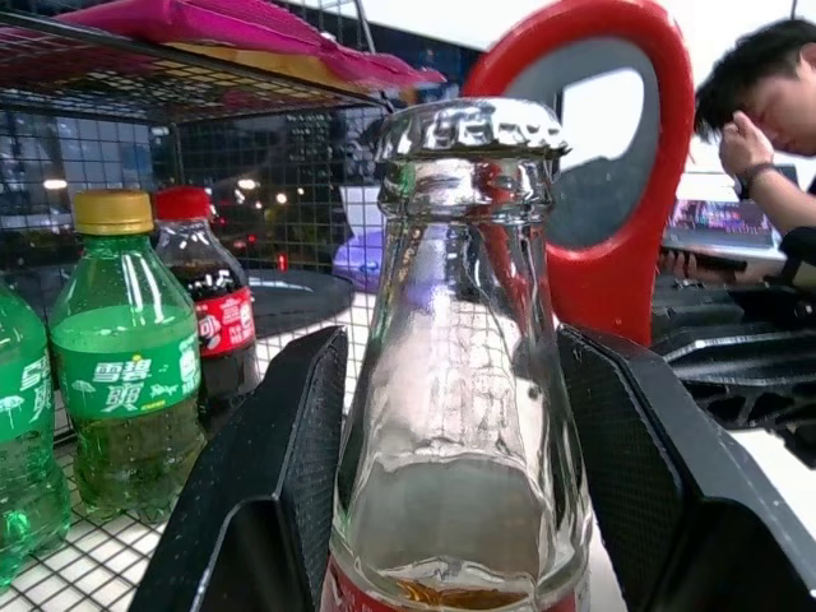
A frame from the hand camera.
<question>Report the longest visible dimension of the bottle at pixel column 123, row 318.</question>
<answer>approximately 6.2 in</answer>
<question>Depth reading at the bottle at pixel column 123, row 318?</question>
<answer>approximately 8.6 in</answer>
